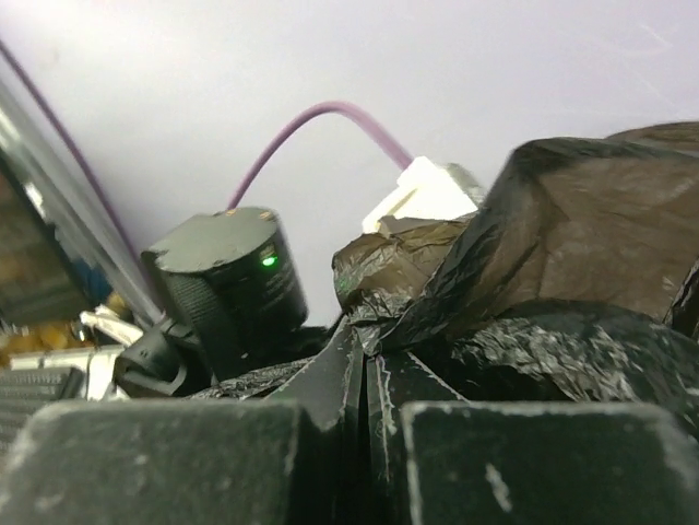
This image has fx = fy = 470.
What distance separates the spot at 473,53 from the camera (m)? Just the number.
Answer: 0.489
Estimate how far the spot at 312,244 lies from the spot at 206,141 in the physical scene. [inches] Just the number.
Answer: 6.8
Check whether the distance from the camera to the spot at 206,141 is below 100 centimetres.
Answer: yep
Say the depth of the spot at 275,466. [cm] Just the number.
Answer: 3.2
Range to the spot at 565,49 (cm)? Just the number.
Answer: 47.9
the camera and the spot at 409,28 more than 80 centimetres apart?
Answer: nope
